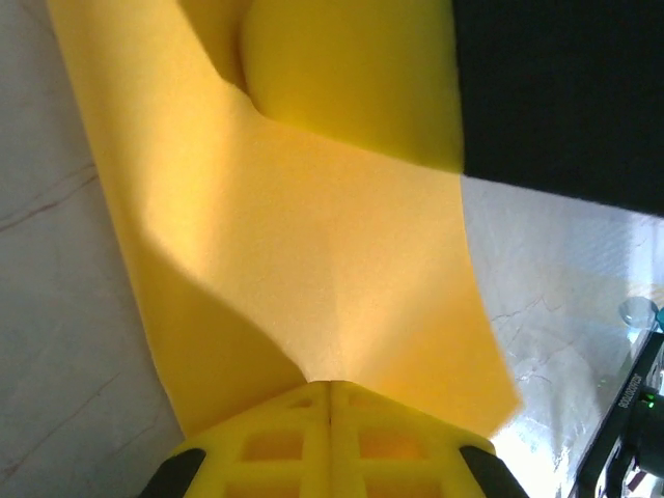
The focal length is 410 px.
Input: Tell me the distance from the viewpoint to the paper located at x=312, y=250. (Unit: centimeters) Return JSON.
Output: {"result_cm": 8.7}
Input: The spot at x=291, y=130 to the paper located at x=312, y=250, how far? (Unit: centimeters) Return JSON.
Output: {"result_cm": 2.5}
Input: From the camera, how far is the spot at x=433, y=284? (Unit: centimeters) Return JSON.
Output: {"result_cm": 11.9}
Input: Give the depth of the spot at x=458, y=439 relative to the camera. (Unit: centimeters) Return JSON.
Output: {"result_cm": 6.5}
